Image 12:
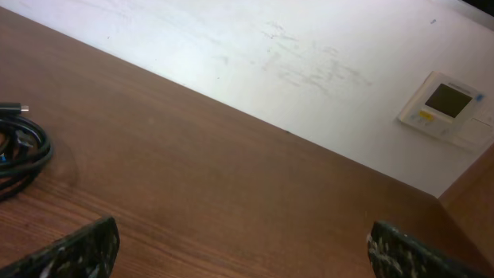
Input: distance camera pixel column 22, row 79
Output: Its depth is about 39.1 cm.
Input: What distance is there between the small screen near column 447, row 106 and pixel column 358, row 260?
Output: 43.3 cm or so.
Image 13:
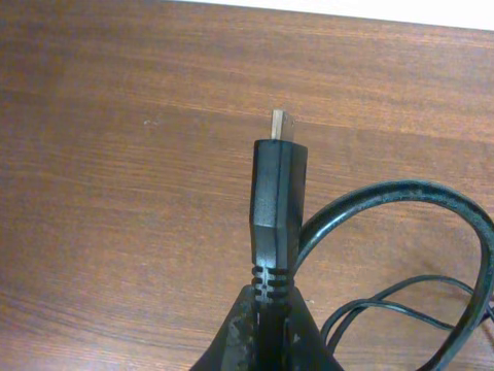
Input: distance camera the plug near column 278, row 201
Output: That's 7.8 cm.
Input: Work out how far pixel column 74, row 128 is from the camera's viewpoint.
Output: Somewhere near 42.7 cm.
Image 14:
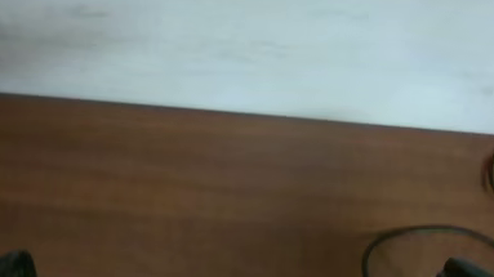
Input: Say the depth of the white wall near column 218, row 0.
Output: Approximately 39.9 cm.
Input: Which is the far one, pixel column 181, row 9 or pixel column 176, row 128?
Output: Pixel column 176, row 128 is deeper.
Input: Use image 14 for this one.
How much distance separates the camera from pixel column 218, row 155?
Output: Pixel column 218, row 155 sits about 55.2 cm away.
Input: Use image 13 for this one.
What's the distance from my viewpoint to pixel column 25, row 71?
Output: The camera is 45.2 cm from pixel column 25, row 71.
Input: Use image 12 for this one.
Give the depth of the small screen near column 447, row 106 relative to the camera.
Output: Roughly 57.1 cm.
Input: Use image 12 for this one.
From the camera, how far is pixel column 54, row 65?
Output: Roughly 45.8 cm from the viewpoint.
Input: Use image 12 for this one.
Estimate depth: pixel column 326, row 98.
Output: Roughly 59.9 cm from the viewpoint.
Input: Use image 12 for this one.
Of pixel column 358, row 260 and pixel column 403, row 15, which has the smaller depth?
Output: Pixel column 358, row 260 is closer to the camera.
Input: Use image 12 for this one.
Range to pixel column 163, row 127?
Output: 43.9 cm or so.
